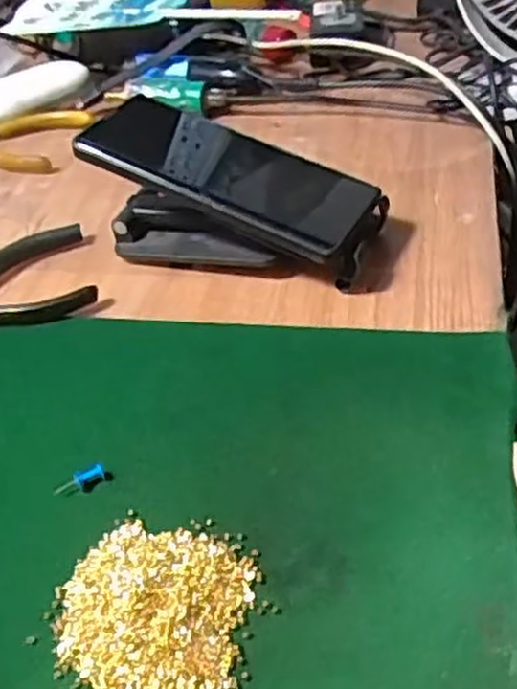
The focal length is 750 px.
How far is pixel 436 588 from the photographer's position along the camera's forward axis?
27.2 centimetres

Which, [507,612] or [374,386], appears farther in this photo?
[374,386]

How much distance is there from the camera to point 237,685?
25.2 centimetres

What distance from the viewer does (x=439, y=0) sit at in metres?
0.690

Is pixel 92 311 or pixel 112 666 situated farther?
pixel 92 311

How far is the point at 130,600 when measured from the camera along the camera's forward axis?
0.269 metres

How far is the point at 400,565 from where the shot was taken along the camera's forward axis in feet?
0.925

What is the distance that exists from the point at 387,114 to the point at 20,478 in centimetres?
37.8

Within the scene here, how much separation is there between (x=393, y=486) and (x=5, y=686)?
0.168 m

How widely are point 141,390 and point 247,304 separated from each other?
3.13 inches

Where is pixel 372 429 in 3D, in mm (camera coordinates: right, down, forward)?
(52, 38, 337)

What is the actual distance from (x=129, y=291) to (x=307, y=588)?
0.718 ft

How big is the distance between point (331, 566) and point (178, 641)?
0.213ft

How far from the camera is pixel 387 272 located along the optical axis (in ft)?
1.401

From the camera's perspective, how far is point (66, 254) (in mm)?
470

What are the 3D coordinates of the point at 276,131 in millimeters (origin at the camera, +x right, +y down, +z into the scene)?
(13, -157, 572)

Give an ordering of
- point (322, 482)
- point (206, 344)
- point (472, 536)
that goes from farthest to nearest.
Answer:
point (206, 344), point (322, 482), point (472, 536)

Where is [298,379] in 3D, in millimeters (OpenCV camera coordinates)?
(19, 17, 364)

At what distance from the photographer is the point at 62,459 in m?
0.340

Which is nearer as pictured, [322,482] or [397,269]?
[322,482]

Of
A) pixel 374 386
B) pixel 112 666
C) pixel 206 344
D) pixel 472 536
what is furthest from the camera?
pixel 206 344

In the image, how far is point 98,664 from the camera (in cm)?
25.8

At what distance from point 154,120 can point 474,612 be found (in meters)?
0.340
